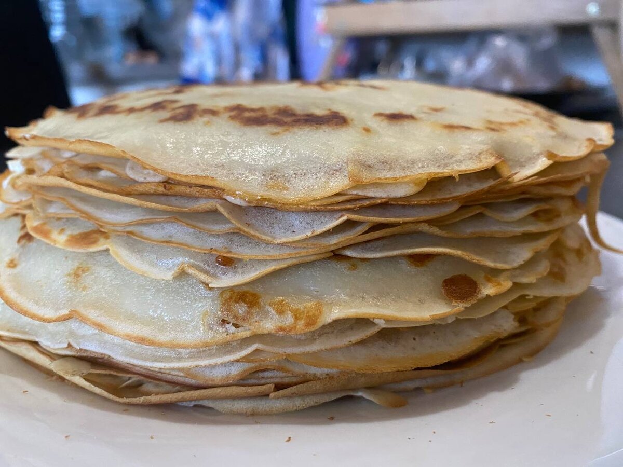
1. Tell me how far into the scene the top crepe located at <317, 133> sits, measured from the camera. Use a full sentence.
The top crepe located at <317, 133> is at a depth of 23.6 cm.
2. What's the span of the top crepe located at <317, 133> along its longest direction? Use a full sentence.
Based on the photo, the length of the top crepe located at <317, 133> is estimated at 20.5 cm.
